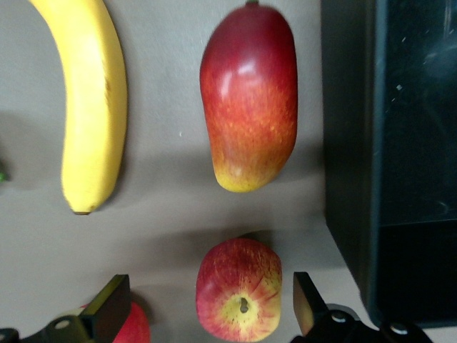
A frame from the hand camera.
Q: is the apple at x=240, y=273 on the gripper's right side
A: Yes.
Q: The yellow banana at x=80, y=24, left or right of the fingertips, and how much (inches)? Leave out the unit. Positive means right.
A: -3.2
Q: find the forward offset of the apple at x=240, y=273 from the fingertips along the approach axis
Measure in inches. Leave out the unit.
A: 1.1
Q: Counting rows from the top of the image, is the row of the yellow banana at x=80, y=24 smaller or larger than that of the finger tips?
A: Smaller.
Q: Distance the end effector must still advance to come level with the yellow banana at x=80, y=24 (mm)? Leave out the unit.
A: 18
